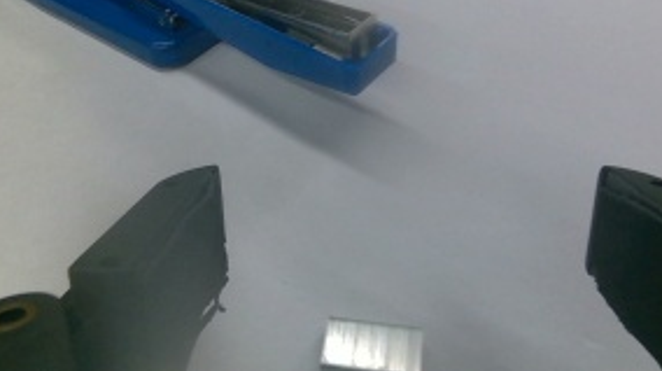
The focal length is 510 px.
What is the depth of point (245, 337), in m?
0.132
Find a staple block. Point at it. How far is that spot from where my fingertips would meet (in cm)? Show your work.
Where the fingertips would meet: at (400, 192), depth: about 11.2 cm
Staple block: at (374, 351), depth: about 12.3 cm
Ahead = object depth - fingertip depth = 12.3 - 11.2 = 1.1 cm
Right of the fingertips: about -0.6 cm
Down from the fingertips: about 3.9 cm
Total distance = sqrt(ahead^2 + right^2 + down^2) = sqrt(1.1^2 + (-0.6)^2 + 3.9^2) = 4.1 cm
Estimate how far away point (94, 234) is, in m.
0.153
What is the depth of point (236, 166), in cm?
16.9
